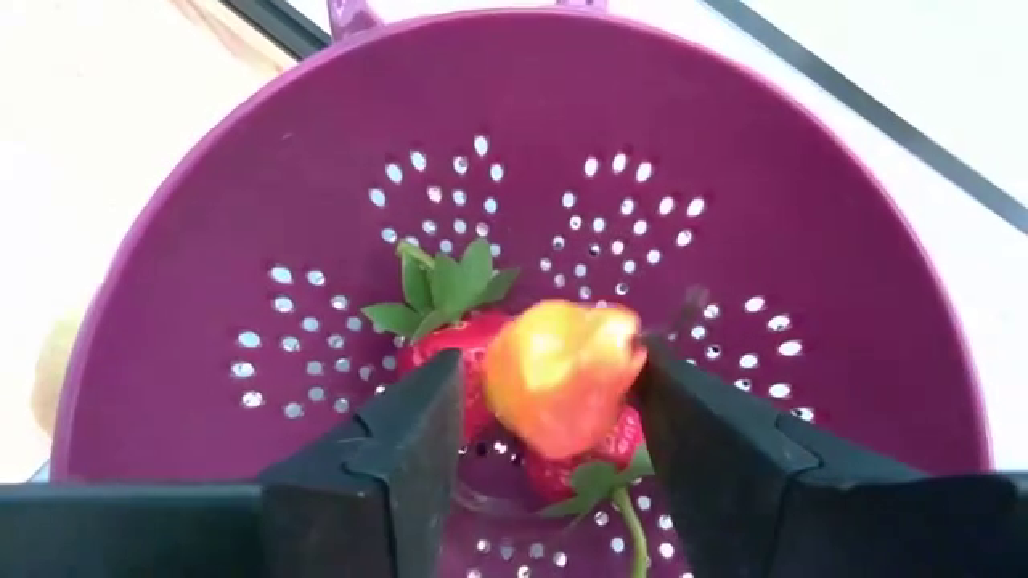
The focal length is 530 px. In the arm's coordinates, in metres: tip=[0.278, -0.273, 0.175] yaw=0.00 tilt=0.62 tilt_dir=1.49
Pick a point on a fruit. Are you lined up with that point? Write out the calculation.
Fruit: at (561, 378)
Going straight down, the gripper lands at: (561, 374)
Offset right in the picture ≈ -0.001 m
Offset up in the picture ≈ -0.001 m
Picture right, in the arm's axes = (cos(yaw), sin(yaw)) = (cos(0.00), sin(0.00)) = (1.000, 0.000)
Picture up, in the arm's axes = (-sin(yaw), cos(yaw)) = (0.000, 1.000)
Move = offset right × picture right + offset up × picture up = -0.001 × (1.000, 0.000) + (-0.001) × (0.000, 1.000) = (-0.001, -0.001) m
Target = tip + move = (0.278, -0.273) + (-0.001, -0.001) = (0.277, -0.274) m
Length of the move = √((-0.001)² + (-0.001)²) = 0.001 m
Lined up (within 0.02 m)? 0.001 < 0.02, so yes
